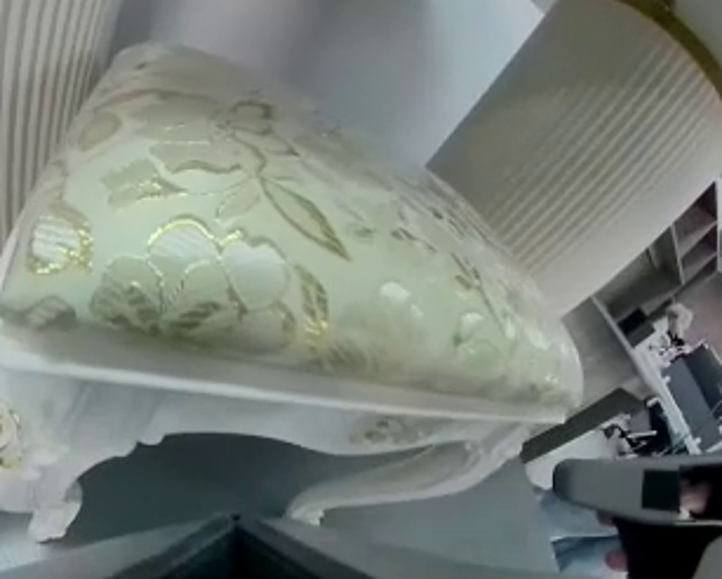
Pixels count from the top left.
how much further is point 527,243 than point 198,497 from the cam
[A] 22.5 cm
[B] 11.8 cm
[B]
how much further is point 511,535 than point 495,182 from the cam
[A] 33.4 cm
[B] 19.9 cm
[A]
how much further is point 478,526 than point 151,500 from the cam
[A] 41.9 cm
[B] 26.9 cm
[A]
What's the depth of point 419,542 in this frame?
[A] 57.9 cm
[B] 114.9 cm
[A]
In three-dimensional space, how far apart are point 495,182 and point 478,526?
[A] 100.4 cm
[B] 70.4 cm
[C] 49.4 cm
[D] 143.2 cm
[B]
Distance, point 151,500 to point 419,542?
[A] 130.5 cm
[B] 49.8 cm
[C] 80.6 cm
[B]
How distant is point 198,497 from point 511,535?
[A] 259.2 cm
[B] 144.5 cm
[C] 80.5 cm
[C]
